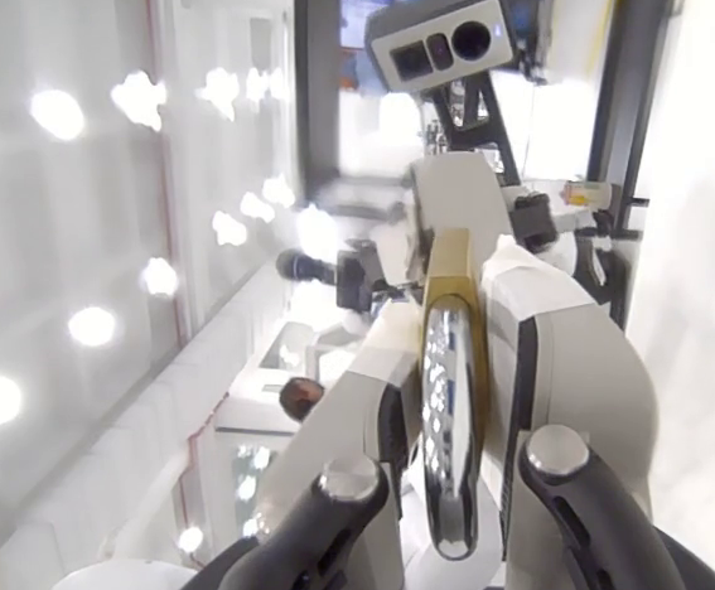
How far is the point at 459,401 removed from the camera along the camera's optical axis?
108mm

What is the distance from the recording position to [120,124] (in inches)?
208.20

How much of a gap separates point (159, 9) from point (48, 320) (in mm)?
2579

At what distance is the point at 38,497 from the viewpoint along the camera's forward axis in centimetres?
484.2

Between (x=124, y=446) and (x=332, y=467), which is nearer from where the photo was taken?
(x=332, y=467)

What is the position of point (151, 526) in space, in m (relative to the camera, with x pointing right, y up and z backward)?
(-1.761, -1.997, -5.458)

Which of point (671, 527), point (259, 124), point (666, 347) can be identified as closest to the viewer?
point (671, 527)

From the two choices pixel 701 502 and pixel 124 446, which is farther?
pixel 124 446

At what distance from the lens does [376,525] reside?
8.8 centimetres

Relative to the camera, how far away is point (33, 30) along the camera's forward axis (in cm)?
451.7

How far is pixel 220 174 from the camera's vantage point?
5.992 m

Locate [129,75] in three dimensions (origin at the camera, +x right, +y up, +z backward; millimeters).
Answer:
(-1822, 1767, -5312)

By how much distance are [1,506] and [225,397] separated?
211.8cm

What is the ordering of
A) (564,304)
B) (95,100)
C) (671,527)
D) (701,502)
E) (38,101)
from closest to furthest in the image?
(564,304), (701,502), (671,527), (38,101), (95,100)

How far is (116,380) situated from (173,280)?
1020mm

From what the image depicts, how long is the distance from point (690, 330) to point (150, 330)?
19.277ft

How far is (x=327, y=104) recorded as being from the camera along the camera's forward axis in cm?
123.9

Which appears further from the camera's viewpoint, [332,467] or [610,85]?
[610,85]

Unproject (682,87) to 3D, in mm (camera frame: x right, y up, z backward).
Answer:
(252, 164, -441)

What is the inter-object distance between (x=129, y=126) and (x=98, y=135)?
34.3 cm

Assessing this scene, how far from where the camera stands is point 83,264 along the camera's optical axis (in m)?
5.104

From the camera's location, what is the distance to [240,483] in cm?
631.9

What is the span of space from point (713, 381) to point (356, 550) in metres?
0.347
